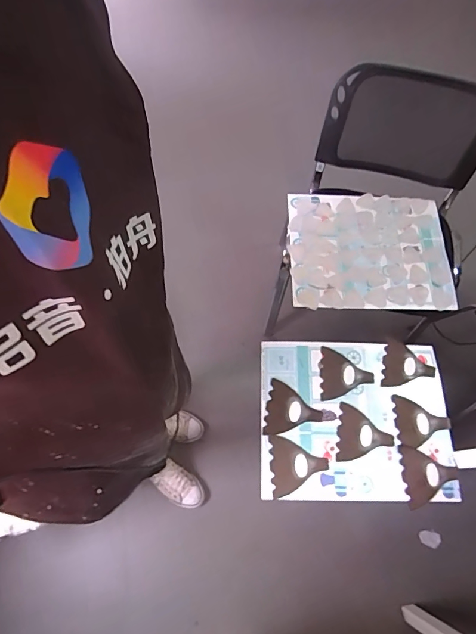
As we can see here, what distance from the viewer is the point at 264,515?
1.272 m

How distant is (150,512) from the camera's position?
4.181 feet

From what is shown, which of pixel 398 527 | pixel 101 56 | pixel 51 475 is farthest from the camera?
pixel 398 527

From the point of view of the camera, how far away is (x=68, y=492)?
499 millimetres

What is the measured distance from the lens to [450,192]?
1.279m

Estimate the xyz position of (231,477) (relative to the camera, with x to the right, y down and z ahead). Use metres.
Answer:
(-0.020, 0.535, 1.326)

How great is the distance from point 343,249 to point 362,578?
100.0 cm

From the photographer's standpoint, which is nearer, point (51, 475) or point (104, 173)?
point (104, 173)

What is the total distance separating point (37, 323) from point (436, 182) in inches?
50.04

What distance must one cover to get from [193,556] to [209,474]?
23.9 centimetres

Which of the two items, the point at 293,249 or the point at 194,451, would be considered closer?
the point at 293,249

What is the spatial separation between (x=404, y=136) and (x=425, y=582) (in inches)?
52.76

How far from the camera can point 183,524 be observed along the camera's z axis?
1261mm

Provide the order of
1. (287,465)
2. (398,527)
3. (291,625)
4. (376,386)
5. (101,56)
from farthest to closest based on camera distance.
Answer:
(398,527) → (291,625) → (376,386) → (287,465) → (101,56)

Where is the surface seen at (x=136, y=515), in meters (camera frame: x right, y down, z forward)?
(-0.318, 0.628, 1.264)

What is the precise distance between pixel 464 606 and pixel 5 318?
4.920 feet

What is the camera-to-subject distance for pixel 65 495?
50.0 cm

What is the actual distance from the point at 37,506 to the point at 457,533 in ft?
4.358

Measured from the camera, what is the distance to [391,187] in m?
1.258

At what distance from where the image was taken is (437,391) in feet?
3.321

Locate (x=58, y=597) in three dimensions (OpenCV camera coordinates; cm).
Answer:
(-51.0, 80.2, 114.3)

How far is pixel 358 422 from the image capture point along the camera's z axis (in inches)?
38.17

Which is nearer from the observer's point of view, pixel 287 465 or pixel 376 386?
pixel 287 465
